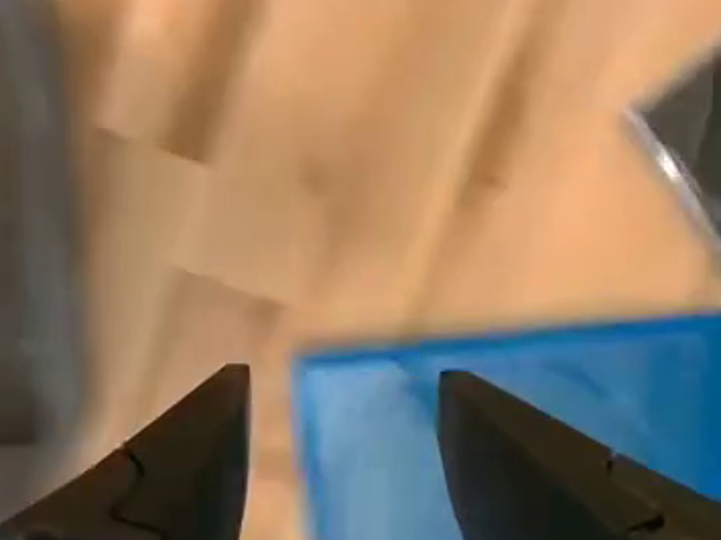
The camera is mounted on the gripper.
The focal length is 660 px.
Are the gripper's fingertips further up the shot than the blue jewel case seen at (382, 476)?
yes

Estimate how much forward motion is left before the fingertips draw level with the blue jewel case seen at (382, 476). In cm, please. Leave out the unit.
13.9

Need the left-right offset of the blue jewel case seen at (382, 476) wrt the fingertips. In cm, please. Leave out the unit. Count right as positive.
+2.6

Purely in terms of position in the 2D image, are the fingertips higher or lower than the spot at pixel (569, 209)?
lower

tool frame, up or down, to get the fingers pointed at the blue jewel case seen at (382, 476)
down

